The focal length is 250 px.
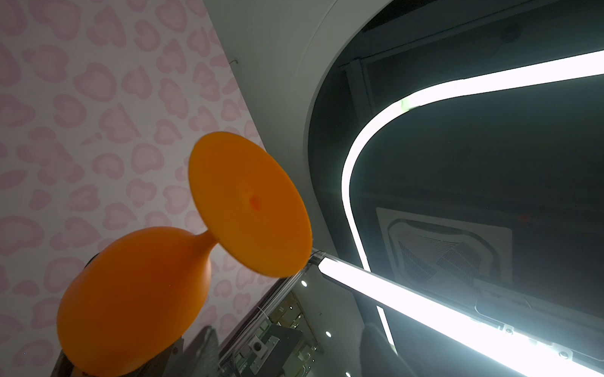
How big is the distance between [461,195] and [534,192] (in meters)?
0.387

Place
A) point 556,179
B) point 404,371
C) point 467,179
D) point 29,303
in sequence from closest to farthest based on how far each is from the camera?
point 404,371, point 29,303, point 556,179, point 467,179

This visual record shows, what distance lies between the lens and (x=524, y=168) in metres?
1.687

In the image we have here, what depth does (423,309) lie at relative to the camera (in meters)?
0.647

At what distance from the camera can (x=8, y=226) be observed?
0.435 meters

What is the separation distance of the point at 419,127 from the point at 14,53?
212.8cm

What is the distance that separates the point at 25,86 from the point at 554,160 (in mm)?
2274

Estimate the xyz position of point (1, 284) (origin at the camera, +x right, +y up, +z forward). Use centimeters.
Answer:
(-55.8, -16.6, 43.3)

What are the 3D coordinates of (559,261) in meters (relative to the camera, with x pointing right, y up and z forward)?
(1.556, -0.416, 1.641)

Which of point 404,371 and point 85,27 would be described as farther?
point 85,27

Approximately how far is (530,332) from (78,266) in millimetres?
880

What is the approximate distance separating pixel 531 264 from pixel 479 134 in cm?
86.4

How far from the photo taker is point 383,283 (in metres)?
0.740

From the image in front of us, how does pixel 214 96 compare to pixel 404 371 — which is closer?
pixel 404 371

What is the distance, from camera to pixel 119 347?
6.19 inches

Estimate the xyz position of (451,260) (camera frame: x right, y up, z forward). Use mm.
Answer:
(1194, -547, 2111)

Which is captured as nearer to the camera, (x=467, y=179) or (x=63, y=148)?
(x=63, y=148)

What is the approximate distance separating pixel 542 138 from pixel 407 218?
3.127 ft

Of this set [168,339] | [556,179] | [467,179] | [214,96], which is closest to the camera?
[168,339]

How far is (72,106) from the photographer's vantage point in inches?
18.97

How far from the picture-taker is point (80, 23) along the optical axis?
0.479m

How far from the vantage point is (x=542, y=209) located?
1616 millimetres

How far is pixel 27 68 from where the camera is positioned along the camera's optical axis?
434mm
